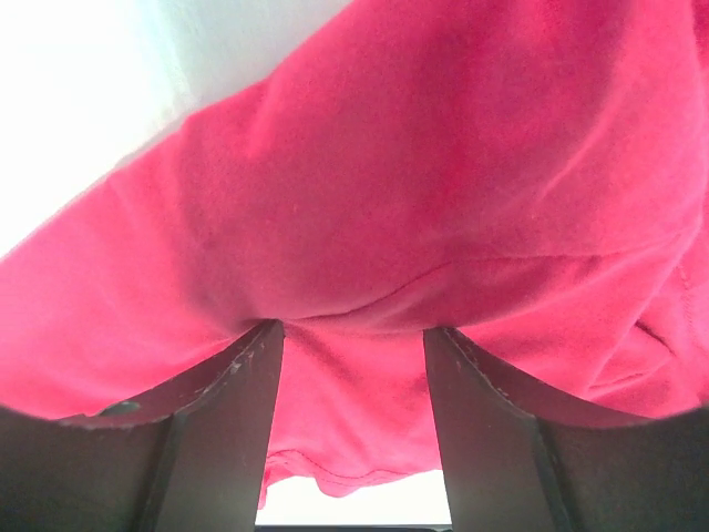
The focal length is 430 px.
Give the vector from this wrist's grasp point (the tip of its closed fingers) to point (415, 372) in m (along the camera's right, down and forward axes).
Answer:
(0.026, 0.023, 0.021)

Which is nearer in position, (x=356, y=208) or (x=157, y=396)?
(x=157, y=396)

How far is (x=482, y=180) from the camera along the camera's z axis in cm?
11.8

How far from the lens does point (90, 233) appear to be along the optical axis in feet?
0.445

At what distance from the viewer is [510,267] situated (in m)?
0.136

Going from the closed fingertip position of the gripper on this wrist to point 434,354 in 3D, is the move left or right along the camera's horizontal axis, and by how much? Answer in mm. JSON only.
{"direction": "right", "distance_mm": 25}

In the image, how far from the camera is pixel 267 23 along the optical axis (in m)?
0.109

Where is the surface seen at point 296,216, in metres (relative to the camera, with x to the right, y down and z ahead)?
(-0.017, -0.016, 0.124)

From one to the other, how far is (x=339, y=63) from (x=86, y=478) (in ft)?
0.315

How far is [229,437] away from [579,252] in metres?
0.112

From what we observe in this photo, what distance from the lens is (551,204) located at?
12.3 cm

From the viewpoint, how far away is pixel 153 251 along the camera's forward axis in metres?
0.135

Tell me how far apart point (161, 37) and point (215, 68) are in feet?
0.049

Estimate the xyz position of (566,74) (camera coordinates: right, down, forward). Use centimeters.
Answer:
(5.3, -4.9, 10.5)

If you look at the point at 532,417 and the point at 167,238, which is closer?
the point at 532,417

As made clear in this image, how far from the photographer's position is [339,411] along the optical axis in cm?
18.6

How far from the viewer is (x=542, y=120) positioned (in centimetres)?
11.0

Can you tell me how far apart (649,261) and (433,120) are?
0.273 feet

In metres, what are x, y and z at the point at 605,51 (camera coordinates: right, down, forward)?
(0.060, -0.053, 0.102)

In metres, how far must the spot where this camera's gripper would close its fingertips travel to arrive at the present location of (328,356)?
0.024

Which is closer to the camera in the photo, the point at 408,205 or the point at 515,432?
the point at 515,432

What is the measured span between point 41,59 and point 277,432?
0.527ft

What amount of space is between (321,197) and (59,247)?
89mm

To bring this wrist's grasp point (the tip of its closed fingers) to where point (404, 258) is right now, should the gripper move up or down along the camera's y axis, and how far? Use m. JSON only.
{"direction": "up", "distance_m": 0.021}

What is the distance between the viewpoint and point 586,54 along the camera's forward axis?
0.337 ft

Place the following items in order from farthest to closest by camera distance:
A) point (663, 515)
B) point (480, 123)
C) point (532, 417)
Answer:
point (480, 123)
point (532, 417)
point (663, 515)

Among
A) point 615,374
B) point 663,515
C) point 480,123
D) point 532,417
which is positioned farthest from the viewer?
point 615,374
